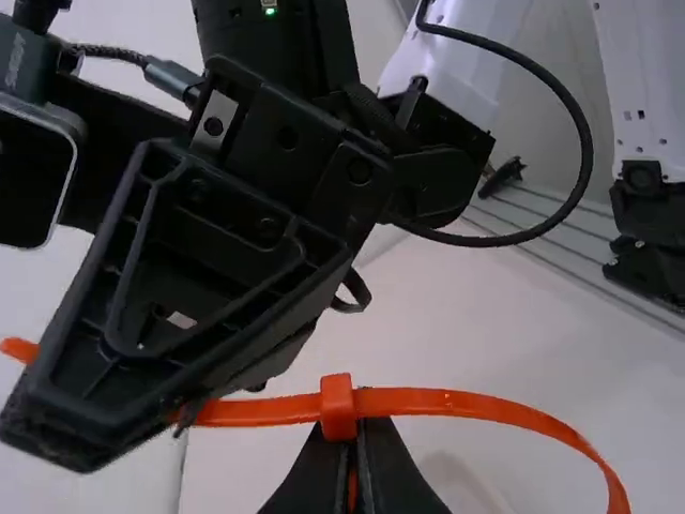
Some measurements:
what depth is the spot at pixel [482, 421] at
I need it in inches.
18.9 inches
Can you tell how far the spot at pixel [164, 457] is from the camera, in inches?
27.2 inches
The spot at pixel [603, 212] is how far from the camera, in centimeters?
60.2 centimeters
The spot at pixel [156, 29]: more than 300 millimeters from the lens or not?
Yes
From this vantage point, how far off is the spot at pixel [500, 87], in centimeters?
23.3 centimeters
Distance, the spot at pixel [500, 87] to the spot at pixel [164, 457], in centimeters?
74.0 centimeters
